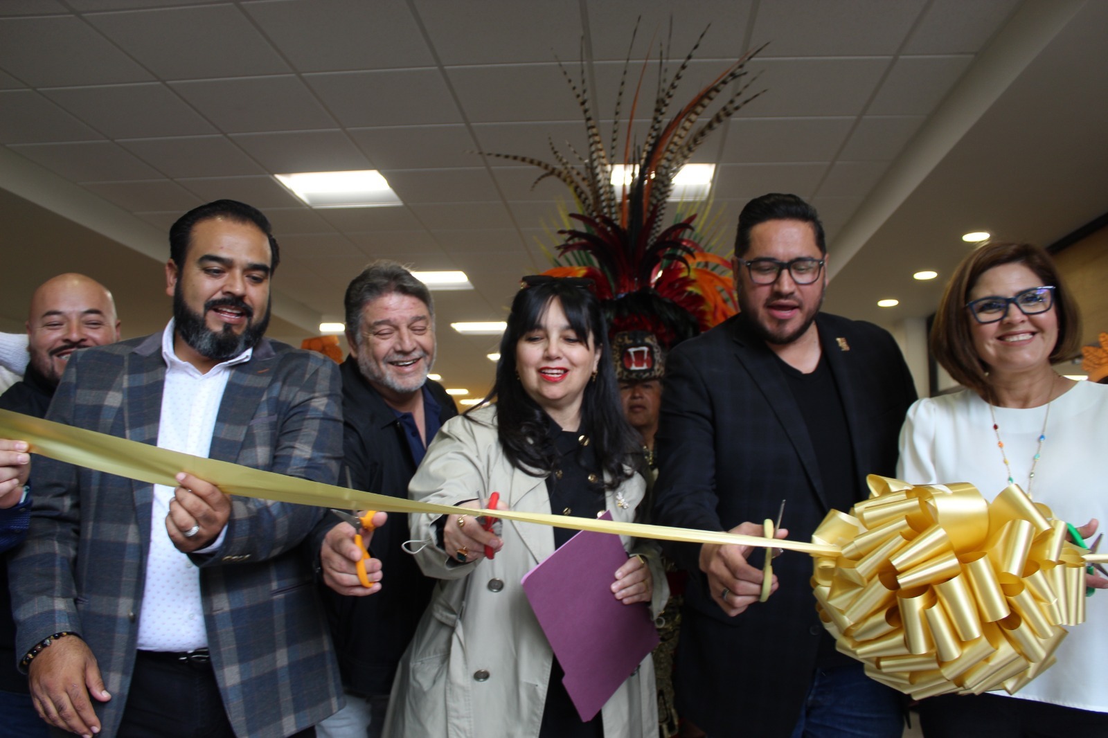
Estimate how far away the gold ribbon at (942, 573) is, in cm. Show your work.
Opposite edges: (813, 561), (1107, 561)
Actual size ~ 35.0 cm
Size in the image = 1107 - 813 = 294 px
Focal length ~ 730 px
Distance from the camera = focal length * actual size / size in the image = 730 * 35.0 / 294 = 86.9 cm
